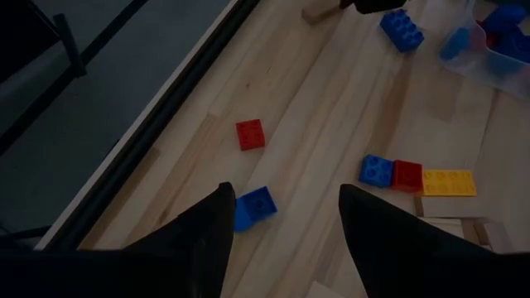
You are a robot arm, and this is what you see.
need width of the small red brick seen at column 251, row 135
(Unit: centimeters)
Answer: Maybe 3.1 cm.
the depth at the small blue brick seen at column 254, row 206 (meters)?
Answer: Its depth is about 0.295 m.
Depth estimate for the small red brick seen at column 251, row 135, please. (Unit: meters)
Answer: 0.335 m or so.
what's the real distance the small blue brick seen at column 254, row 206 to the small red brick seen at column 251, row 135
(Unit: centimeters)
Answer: Roughly 9.0 cm in a straight line.
